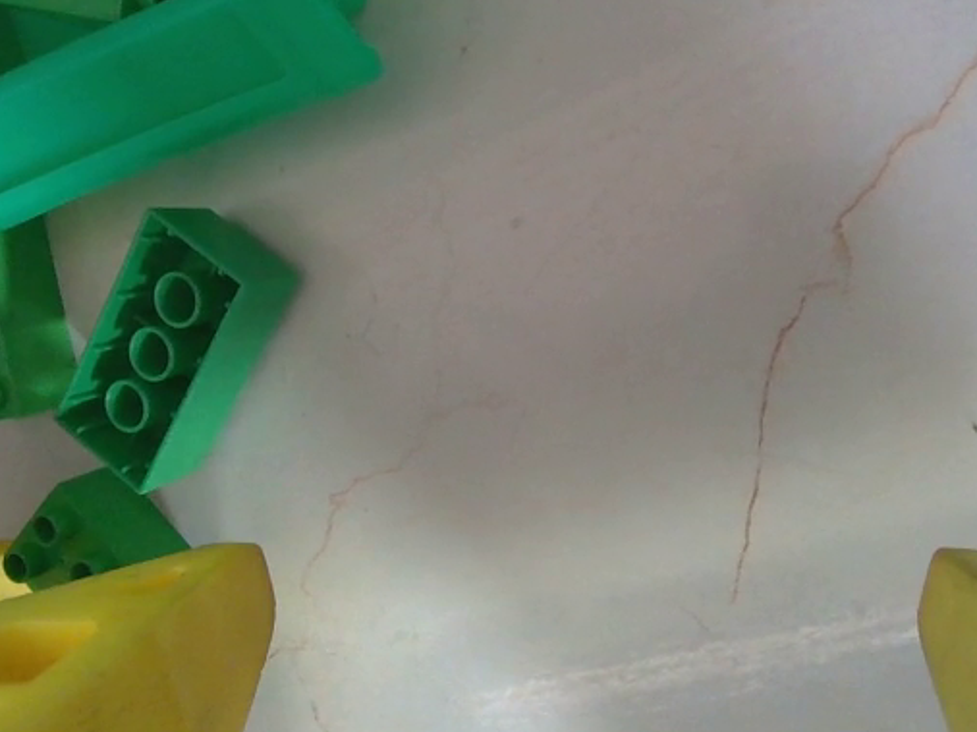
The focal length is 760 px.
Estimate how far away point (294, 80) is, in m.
0.149
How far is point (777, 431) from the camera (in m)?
0.164
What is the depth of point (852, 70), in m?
0.151
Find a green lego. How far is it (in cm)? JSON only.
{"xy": [197, 302], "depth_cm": 17.3}
